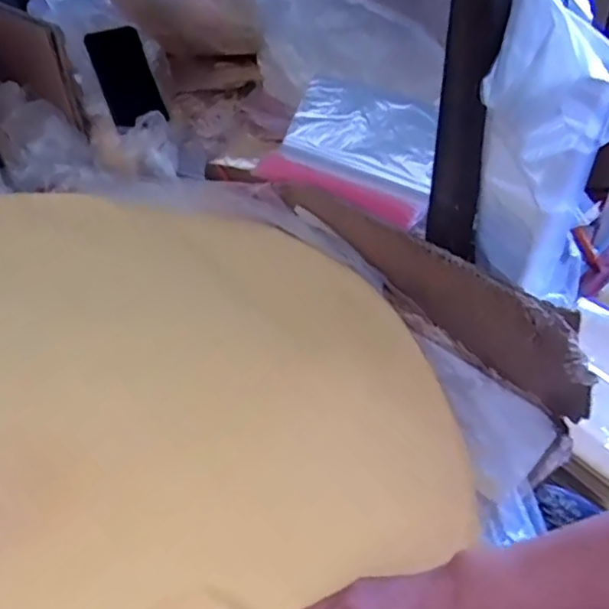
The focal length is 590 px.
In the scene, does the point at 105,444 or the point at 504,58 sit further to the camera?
the point at 105,444

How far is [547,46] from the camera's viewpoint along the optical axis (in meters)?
0.429

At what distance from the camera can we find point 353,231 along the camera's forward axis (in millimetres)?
687

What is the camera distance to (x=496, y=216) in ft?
1.738

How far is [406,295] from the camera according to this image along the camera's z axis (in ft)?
2.197

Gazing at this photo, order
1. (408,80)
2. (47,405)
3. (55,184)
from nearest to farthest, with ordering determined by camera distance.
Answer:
1. (47,405)
2. (408,80)
3. (55,184)

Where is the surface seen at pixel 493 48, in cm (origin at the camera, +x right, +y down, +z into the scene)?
(14.8, -20.0, 46.5)

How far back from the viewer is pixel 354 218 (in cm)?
67.6

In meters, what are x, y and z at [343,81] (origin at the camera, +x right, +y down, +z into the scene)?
(0.049, -0.281, 0.749)

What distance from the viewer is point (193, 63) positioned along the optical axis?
3.498ft

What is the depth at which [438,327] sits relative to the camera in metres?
0.658

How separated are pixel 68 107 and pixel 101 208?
19.3 cm

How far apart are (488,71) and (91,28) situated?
0.691m

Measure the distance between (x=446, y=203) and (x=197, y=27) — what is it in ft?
2.127

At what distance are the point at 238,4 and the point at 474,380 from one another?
66.4 cm

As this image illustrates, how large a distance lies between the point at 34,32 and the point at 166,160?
0.243 m

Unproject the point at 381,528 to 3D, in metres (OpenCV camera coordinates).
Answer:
(0.071, 0.207, 0.549)

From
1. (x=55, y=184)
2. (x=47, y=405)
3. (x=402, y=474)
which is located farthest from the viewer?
(x=55, y=184)

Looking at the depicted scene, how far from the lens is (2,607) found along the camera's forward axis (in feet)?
1.714

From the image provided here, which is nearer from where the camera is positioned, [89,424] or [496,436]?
[496,436]

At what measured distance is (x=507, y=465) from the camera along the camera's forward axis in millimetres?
529

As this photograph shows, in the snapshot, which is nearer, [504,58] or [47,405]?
[504,58]

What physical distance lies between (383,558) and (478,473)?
0.377ft
